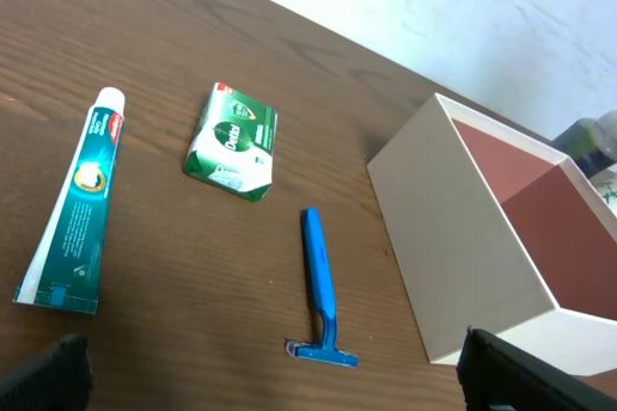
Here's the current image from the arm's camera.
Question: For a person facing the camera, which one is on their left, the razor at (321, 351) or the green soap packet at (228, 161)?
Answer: the razor

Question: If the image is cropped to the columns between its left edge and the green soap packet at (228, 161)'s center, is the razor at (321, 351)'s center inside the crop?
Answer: no

